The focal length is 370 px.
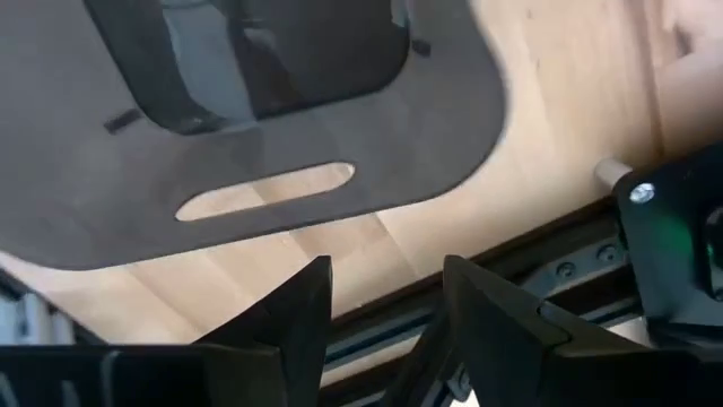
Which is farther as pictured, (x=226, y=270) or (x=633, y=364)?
(x=226, y=270)

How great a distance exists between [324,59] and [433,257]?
0.378 ft

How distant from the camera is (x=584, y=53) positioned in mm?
150

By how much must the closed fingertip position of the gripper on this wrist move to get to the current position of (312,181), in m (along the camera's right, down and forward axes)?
(-0.033, -0.031, 0.067)

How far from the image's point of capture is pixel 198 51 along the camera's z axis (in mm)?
146

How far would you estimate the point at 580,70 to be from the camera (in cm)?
15.3

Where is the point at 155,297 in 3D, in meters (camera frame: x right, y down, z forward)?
(-0.118, 0.053, 0.211)

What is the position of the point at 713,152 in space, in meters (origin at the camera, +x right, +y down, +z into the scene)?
(0.150, -0.023, 0.154)

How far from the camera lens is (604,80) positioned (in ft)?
0.510

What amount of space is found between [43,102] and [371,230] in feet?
0.509

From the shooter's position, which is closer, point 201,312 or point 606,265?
point 606,265

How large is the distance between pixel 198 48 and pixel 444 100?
10.3 centimetres

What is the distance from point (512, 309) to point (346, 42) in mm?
117

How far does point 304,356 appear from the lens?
72 mm

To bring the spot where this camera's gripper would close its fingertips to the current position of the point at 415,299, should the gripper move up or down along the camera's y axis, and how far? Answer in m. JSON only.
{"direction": "down", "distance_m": 0.033}

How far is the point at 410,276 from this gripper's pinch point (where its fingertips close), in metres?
0.102

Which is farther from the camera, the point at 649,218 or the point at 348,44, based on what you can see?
the point at 649,218

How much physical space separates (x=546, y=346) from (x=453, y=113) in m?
0.120

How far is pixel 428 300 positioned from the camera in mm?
204

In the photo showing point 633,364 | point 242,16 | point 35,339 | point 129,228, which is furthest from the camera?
point 35,339

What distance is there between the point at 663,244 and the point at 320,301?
176 millimetres

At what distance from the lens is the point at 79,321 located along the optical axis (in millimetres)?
218

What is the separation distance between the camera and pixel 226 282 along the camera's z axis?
206 mm

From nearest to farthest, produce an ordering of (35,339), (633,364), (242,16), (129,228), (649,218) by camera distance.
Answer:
(633,364)
(242,16)
(649,218)
(129,228)
(35,339)

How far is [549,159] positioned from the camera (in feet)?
0.567

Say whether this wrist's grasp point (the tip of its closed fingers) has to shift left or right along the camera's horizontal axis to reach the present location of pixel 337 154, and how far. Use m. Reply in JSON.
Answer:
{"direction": "left", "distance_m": 0.021}

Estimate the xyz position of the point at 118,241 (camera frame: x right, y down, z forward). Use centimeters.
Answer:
(-12.6, 1.8, 19.0)
